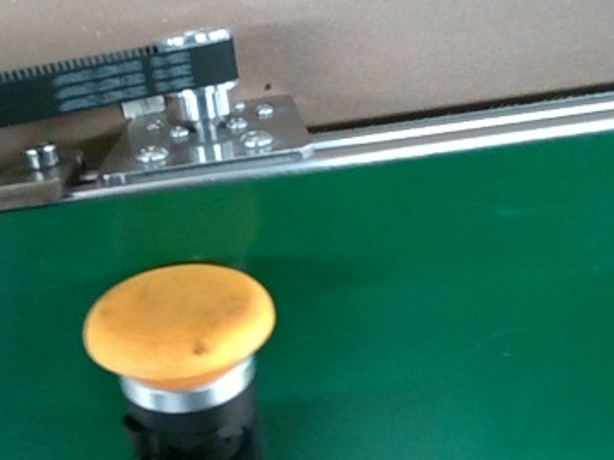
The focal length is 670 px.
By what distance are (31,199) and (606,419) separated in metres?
0.15

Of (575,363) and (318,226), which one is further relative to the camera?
(575,363)

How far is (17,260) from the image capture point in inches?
5.73

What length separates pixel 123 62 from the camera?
0.521 ft

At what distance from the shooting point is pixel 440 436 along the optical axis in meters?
0.18

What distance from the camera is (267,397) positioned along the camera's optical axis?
0.17 m

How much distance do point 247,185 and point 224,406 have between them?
0.05 m

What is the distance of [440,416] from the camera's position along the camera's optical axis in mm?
173

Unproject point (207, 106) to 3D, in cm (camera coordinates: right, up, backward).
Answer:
(-2.6, 3.1, -17.0)

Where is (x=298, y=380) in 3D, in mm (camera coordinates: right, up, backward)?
(-2, -38, -165)

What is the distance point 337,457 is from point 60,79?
11.9 cm

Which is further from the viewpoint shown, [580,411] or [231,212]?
[580,411]

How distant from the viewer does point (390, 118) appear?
216mm

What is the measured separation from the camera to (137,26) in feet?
0.64

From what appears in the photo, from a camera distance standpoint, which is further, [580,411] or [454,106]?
[454,106]

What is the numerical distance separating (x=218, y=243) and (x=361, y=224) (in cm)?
3.2

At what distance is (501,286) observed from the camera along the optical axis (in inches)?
6.34

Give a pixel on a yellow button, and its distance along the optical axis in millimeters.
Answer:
(183, 329), 136 millimeters
